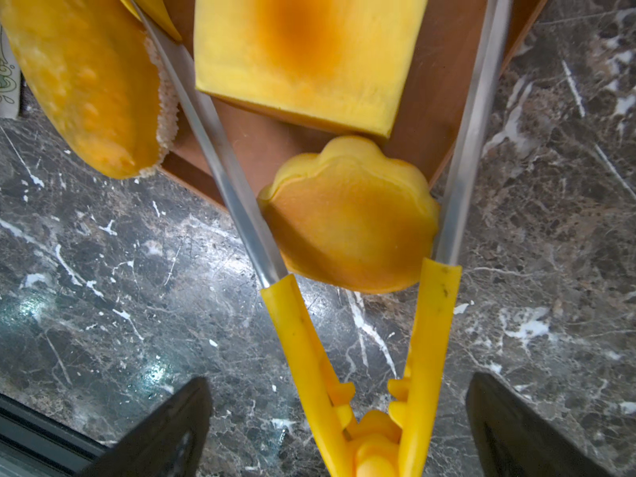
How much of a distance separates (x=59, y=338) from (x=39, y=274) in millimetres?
52

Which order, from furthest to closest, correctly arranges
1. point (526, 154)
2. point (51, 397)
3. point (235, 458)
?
point (51, 397)
point (235, 458)
point (526, 154)

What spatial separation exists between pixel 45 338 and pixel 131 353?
0.07 m

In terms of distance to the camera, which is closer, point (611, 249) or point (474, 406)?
point (474, 406)

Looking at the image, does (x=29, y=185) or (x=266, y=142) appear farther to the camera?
(x=29, y=185)

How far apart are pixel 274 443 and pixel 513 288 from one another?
0.702ft

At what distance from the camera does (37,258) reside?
0.734 feet

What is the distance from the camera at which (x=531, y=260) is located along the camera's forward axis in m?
0.16

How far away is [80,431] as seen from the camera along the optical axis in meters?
0.26

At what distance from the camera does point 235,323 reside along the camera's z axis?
0.20 m

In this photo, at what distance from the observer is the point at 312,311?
0.628 ft

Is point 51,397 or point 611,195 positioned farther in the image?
point 51,397

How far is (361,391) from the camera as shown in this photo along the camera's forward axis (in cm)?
19.8

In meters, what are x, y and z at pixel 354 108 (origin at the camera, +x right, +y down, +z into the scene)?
(0.015, -0.050, 0.109)

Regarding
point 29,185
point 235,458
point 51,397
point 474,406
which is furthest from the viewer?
point 51,397

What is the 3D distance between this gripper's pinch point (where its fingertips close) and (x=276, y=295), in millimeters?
43

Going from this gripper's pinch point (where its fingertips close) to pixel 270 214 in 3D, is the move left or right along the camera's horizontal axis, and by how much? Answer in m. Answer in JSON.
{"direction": "left", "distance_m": 0.030}

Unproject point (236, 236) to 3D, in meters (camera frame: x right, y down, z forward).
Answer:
(-0.055, -0.001, 0.189)

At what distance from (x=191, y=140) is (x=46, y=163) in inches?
4.43

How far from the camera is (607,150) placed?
0.448 feet

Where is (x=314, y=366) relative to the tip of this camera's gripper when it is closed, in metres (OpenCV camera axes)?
(-0.010, 0.000, 0.018)

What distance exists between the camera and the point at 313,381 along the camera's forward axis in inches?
4.39

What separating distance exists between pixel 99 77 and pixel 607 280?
0.29 m

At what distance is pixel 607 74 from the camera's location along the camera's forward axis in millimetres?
130

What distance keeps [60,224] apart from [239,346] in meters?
0.15

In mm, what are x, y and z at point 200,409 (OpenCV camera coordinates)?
(-38, 53, 92)

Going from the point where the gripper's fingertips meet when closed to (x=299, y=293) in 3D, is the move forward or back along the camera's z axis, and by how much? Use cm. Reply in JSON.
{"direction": "forward", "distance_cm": 2.3}
